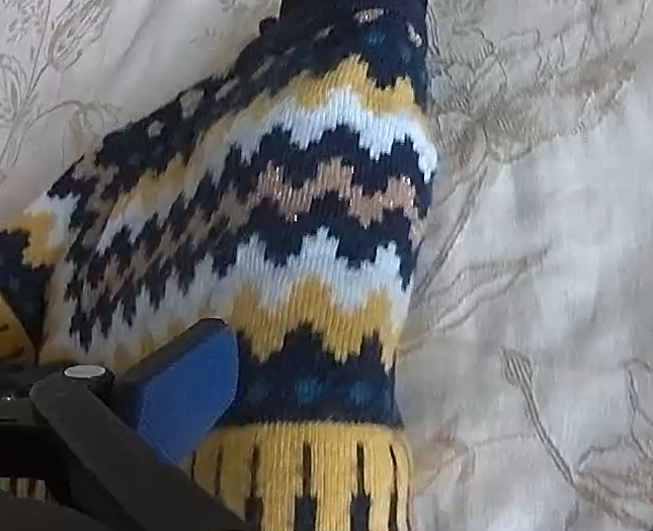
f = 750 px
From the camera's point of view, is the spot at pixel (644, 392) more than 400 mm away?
No

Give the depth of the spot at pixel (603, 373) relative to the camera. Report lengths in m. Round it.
Somewhere near 0.19 m.

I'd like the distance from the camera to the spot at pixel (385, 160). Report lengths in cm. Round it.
The camera is 21 cm from the spot at pixel (385, 160).

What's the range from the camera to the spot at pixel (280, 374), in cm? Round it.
Around 20 cm.

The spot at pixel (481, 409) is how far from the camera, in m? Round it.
It's 0.21 m away.

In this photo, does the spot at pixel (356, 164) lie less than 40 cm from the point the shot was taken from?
Yes

